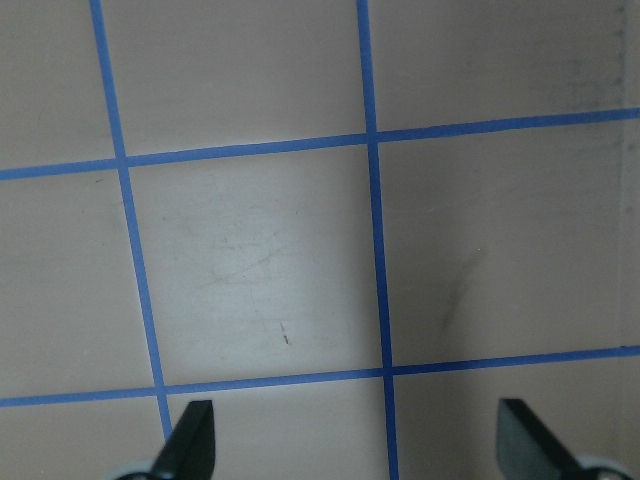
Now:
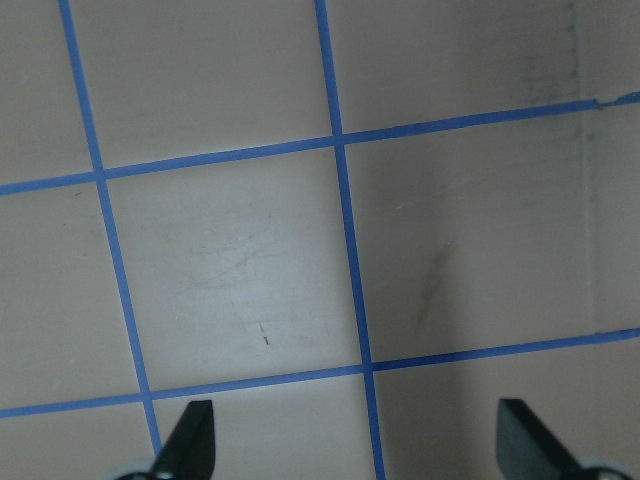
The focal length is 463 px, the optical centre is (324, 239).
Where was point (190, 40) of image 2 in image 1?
[223, 26]
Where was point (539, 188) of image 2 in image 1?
[575, 197]
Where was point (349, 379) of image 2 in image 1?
[368, 382]
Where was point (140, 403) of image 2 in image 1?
[154, 397]
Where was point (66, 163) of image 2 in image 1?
[87, 148]
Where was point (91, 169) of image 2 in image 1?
[113, 156]
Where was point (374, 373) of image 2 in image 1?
[394, 377]
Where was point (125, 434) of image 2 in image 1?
[137, 428]
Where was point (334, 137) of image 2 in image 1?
[368, 134]
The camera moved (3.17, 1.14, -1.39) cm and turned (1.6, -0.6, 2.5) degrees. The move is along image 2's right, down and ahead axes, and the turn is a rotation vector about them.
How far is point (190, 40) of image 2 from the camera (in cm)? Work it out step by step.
In image 1: (223, 26)
Lens distortion: small
With the camera's turn undone = (223, 26) rotated by (-1.6, 0.6, -2.5) degrees = (220, 46)
Shift in x = 220 - 190 = 30 px
Pixels from centre = 220 - 324 = -104 px
Depth = (focal length * move right - pixels from centre * move ahead) / shift = (463 * 3.17 - (-104) * (-1.39)) / 30 = (1467.71 - 144.56) / 30 = 1323.15 / 30 = 44.1 cm
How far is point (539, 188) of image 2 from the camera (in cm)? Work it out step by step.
In image 1: (575, 197)
Lens distortion: small
With the camera's turn undone = (575, 197) rotated by (-1.6, 0.6, -2.5) degrees = (579, 199)
Shift in x = 579 - 539 = 40 px
Pixels from centre = 579 - 324 = 255 px
Depth = (focal length * move right - pixels from centre * move ahead) / shift = (463 * 3.17 - 255 * (-1.39)) / 40 = (1467.71 - (-354.45)) / 40 = 1822.16 / 40 = 45.6 cm
